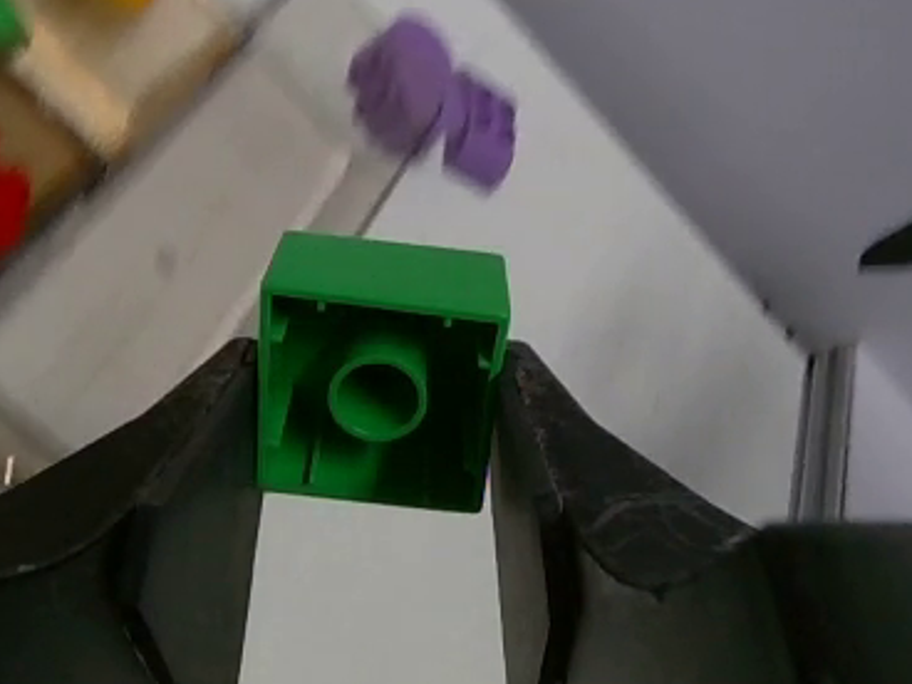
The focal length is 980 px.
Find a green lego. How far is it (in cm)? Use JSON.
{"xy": [385, 333], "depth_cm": 13.0}
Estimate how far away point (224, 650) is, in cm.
11.5
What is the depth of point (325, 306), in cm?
13.0
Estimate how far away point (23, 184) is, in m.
0.267
